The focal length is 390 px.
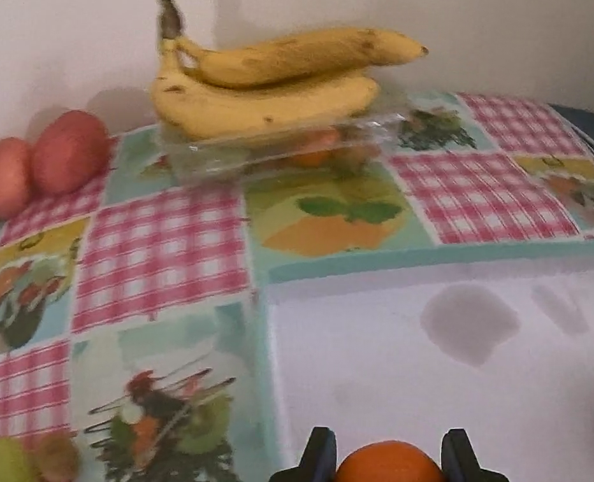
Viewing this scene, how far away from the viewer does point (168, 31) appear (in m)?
0.263

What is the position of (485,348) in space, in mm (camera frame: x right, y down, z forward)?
(104, 58, 193)

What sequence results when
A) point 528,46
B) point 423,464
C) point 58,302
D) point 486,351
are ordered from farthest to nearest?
point 528,46 → point 58,302 → point 486,351 → point 423,464

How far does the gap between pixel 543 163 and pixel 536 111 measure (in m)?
0.120

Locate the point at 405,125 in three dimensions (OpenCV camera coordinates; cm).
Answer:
(10.1, -11.9, 37.1)

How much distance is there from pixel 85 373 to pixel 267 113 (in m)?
0.202

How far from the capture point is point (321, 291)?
0.218 m

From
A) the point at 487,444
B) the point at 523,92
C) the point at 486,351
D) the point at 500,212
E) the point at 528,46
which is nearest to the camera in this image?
the point at 487,444

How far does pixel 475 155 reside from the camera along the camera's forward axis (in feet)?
1.108

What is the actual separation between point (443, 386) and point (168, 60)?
288mm

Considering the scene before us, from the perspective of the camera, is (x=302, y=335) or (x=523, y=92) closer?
(x=302, y=335)

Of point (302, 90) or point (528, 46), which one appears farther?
point (528, 46)

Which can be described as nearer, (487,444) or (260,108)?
(487,444)

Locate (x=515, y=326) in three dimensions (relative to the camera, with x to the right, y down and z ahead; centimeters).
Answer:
(12.9, 4.7, 20.1)

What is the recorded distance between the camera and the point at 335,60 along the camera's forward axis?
0.289 m

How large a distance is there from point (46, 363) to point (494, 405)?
0.275 m

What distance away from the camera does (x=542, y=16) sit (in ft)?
1.175

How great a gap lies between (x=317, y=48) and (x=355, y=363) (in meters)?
0.233

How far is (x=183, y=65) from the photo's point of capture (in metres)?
0.271

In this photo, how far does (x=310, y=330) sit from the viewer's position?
0.208 m

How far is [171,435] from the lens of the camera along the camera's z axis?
0.180m

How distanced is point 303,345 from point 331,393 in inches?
1.20

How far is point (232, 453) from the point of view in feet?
0.564
